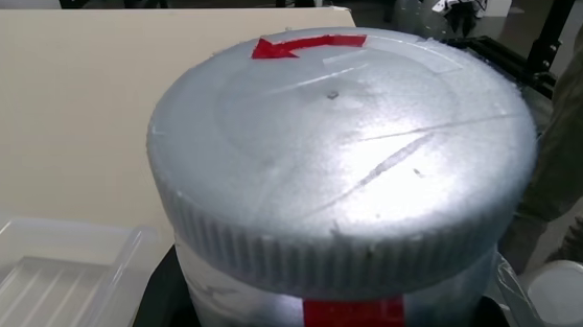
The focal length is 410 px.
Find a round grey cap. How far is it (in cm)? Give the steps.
Pixel: (334, 171)
Edges: (150, 164), (532, 164)
Size in the image = 532 - 150 = 382 px
Physical size: about 5.6 cm
Depth = focal length * physical size / size in the image = 410 * 5.6 / 382 = 6.0 cm
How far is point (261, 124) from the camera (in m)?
0.07
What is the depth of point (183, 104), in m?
0.07
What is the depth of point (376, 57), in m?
0.08
